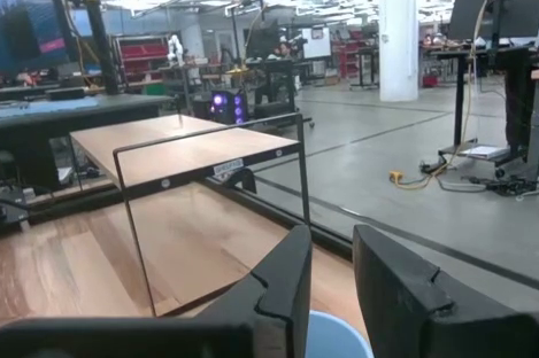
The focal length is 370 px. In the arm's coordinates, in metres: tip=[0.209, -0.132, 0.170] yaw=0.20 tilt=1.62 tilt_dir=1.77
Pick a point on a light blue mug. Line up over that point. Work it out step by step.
Light blue mug: pixel (335, 350)
Going straight down, the gripper lands: below the picture
Error right in the picture: about 0.010 m
Error up in the picture: about 0.088 m
Picture right, in the arm's axes = (cos(yaw), sin(yaw)) = (cos(0.20), sin(0.20)) = (0.980, 0.199)
Picture up, in the arm's axes = (-sin(yaw), cos(yaw)) = (-0.199, 0.980)
Move = error right * picture right + error up * picture up = 0.010 * (0.980, 0.199) + 0.088 * (-0.199, 0.980) = (-0.008, 0.088) m
New position = tip + move = (0.209, -0.132) + (-0.008, 0.088) = (0.201, -0.044) m
Length of the move = sqrt((-0.008)^2 + 0.088^2) = 0.088 m
Lined up to begin with (within 0.02 m)? 0.088 >= 0.02, so no
